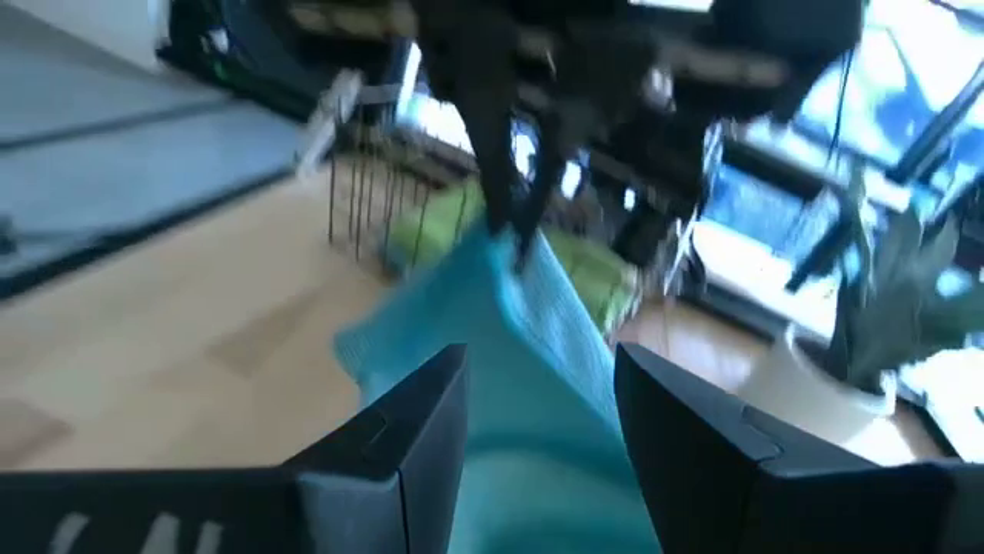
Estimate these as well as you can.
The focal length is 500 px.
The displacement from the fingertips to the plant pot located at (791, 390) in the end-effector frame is 24.0 cm to the right, 18.2 cm down and 26.9 cm forward.
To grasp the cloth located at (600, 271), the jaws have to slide right.
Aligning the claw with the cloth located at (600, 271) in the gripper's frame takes 7.9 cm to the right and 9.3 cm down.
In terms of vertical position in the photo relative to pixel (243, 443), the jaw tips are further up.
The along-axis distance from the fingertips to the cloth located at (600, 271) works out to 32.1 cm.
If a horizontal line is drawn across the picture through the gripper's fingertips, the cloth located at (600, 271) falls above it.
